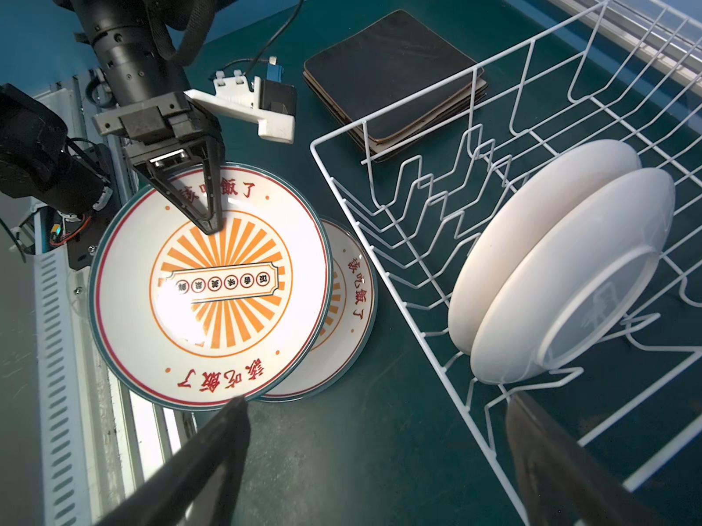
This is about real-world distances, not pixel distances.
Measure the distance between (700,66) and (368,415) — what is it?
1.739 ft

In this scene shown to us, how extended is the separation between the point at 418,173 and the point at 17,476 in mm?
530

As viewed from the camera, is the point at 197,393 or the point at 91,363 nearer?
the point at 197,393

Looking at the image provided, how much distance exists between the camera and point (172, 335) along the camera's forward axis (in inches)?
10.43

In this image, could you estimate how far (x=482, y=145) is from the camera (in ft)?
1.24

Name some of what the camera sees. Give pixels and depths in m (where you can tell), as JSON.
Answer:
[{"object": "white wire dish rack", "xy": [316, 146]}, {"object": "matching plate", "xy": [349, 310], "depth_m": 0.337}]

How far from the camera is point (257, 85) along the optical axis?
24.5 centimetres

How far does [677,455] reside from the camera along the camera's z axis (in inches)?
10.15

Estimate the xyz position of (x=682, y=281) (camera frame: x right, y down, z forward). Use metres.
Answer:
(0.360, 0.019, 0.298)

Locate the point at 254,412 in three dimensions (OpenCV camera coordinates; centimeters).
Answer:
(-10.0, 14.5, 32.5)

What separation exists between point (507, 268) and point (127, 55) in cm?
31.2

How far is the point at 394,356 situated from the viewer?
32.4cm

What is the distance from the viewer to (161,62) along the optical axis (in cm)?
24.0

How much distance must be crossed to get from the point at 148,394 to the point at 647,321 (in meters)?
0.47

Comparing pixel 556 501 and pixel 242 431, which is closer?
pixel 556 501

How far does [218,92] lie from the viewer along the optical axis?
0.25m

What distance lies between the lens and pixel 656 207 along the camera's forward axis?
0.18 meters

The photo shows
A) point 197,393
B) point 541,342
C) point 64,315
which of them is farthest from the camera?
point 64,315
